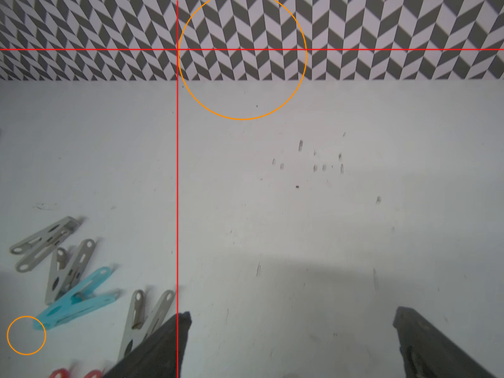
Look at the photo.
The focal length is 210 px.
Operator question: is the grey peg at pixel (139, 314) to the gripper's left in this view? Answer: Yes.
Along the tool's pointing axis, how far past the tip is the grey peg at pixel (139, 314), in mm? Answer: ~49 millimeters.
